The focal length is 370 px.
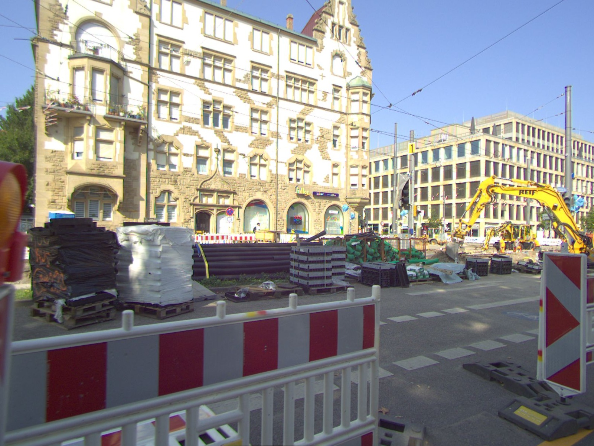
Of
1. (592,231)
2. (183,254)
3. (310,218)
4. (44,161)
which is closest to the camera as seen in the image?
(183,254)

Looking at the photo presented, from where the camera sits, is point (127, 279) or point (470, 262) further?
point (470, 262)

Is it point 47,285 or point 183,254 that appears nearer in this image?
point 47,285

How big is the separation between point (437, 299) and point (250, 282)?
380cm

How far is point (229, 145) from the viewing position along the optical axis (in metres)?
29.7

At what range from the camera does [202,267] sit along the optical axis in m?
7.80

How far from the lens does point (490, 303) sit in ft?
23.6

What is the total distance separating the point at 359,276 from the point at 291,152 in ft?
81.9

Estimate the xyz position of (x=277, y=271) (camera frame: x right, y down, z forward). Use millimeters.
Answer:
(-469, 1113, 8766)

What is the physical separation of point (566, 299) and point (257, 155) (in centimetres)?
2958

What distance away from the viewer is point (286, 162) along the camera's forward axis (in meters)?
33.2

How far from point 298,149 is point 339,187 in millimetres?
5663

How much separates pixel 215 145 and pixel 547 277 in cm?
2764

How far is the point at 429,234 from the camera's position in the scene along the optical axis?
192 ft

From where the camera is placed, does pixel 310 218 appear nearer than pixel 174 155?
No

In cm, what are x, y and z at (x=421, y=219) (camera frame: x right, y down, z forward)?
(2392, -60, 7185)

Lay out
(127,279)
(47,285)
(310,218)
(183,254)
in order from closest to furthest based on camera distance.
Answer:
(47,285)
(127,279)
(183,254)
(310,218)

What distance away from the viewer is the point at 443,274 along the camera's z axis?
419 inches

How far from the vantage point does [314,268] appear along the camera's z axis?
787cm

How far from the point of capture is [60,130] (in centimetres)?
2270

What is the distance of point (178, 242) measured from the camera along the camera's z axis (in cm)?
586

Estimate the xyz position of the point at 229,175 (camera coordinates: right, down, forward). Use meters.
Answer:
(-5.58, -3.69, 29.67)

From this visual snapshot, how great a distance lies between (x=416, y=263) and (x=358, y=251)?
2.13m
